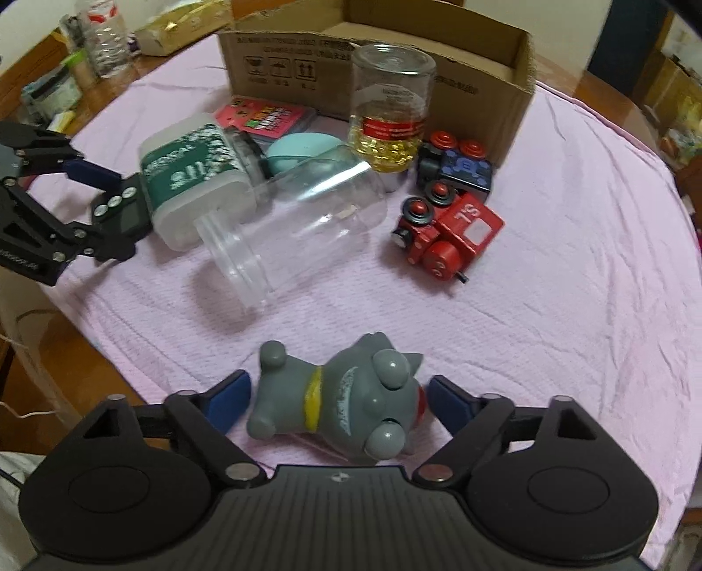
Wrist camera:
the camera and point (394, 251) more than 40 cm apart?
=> no
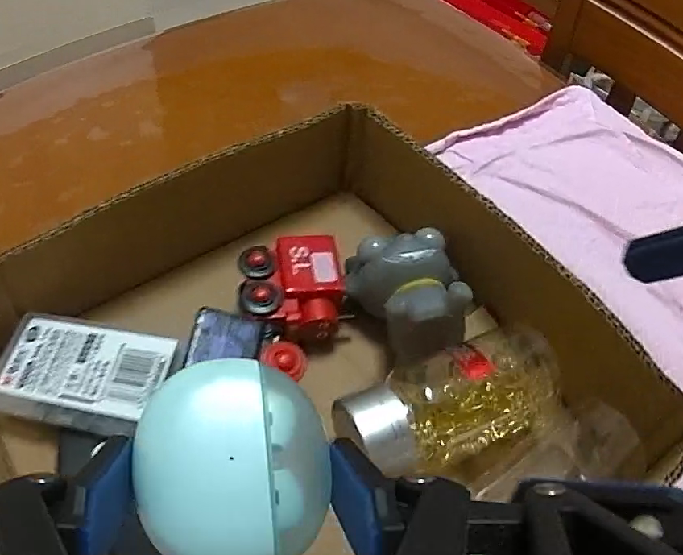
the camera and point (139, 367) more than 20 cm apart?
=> yes
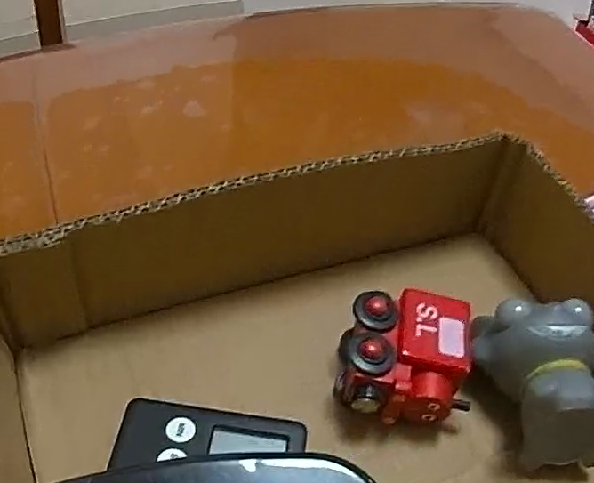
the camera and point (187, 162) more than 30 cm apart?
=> yes
